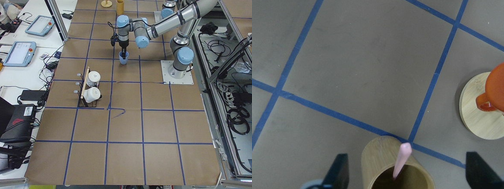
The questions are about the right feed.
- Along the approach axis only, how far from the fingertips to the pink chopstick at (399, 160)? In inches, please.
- 0.3 inches.
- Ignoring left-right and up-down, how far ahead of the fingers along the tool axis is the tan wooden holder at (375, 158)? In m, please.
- 0.097 metres.
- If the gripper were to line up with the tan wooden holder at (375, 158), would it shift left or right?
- Left.
